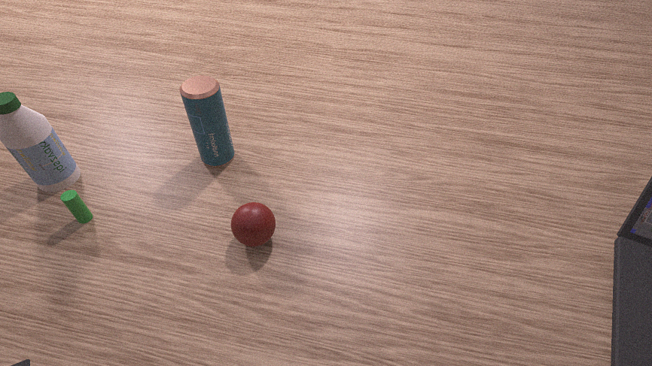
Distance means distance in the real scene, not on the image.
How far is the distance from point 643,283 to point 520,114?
34.6 centimetres

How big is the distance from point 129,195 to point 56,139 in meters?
0.120

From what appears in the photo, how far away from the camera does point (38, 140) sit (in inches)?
19.80

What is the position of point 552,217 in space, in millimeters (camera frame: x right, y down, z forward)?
(321, 49, 541)

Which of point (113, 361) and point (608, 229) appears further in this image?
point (608, 229)

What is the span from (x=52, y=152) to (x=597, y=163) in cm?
81.9

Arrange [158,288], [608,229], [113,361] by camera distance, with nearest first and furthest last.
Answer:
[113,361], [158,288], [608,229]

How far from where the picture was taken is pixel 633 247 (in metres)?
0.495

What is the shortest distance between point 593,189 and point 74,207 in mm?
737

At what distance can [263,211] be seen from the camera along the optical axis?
47.5 cm

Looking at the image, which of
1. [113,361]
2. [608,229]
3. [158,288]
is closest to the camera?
[113,361]

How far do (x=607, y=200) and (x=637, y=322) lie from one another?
0.657 ft

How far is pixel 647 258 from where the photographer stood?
48.4 centimetres

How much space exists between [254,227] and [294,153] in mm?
192

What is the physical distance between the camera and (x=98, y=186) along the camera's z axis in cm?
56.9

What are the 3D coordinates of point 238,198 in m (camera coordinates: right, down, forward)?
(-0.128, 0.022, 0.557)

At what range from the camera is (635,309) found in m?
0.438

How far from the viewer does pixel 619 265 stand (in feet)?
1.565

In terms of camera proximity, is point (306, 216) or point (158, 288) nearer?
point (158, 288)

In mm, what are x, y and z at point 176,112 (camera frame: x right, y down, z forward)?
(-271, -128, 691)

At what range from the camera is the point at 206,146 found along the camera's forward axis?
565mm

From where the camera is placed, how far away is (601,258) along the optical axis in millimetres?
497
